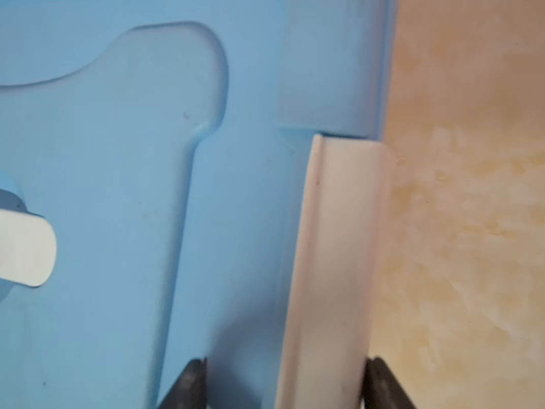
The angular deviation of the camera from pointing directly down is 25°.
